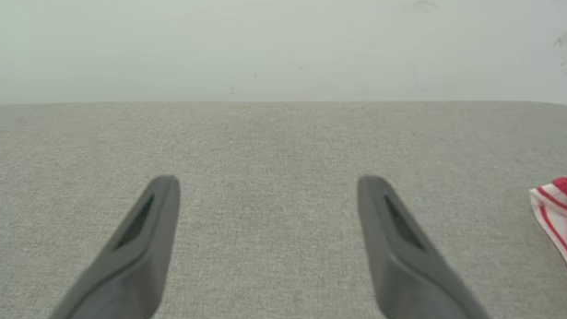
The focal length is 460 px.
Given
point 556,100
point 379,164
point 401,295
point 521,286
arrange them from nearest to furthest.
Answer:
point 401,295 < point 521,286 < point 379,164 < point 556,100

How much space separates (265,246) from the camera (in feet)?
1.015

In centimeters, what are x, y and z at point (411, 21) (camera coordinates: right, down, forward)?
(17.4, -19.1, 62.2)

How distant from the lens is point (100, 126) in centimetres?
47.0

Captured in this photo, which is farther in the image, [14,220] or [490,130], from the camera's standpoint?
[490,130]

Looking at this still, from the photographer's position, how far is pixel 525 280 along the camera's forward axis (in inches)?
11.30

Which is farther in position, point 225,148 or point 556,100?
point 556,100

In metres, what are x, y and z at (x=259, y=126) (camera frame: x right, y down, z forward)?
(-0.026, -0.035, 0.459)

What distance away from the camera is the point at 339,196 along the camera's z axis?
354 mm

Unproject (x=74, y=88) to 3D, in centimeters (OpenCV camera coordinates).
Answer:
(-33.9, -11.7, 70.6)

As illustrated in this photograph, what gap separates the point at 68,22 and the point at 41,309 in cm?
51.1

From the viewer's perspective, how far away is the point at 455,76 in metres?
0.660

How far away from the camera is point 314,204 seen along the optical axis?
34.6 centimetres

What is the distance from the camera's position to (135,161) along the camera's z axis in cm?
40.2

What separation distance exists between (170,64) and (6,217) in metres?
0.388

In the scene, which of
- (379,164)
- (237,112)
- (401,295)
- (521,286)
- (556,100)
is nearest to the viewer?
(401,295)

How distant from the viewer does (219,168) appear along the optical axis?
15.38 inches

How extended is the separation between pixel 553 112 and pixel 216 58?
0.442 metres

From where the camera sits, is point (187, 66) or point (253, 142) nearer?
point (253, 142)

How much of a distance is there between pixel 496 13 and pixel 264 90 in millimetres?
338

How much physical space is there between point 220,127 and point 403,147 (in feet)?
0.591

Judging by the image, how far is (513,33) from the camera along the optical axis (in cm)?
62.4

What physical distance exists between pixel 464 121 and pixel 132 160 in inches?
13.03
